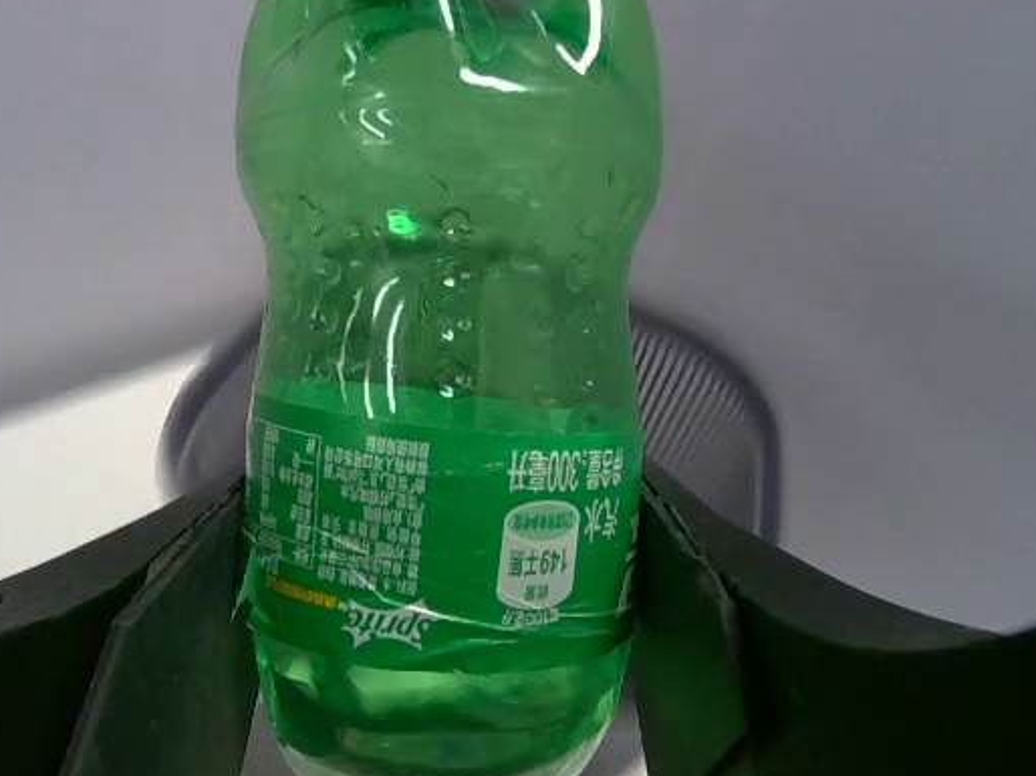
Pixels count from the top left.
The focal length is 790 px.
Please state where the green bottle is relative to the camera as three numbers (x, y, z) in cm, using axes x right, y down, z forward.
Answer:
(-0.5, -3.1, 10.3)
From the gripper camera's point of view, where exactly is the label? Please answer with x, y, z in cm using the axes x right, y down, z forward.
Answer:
(-0.8, 2.1, 9.7)
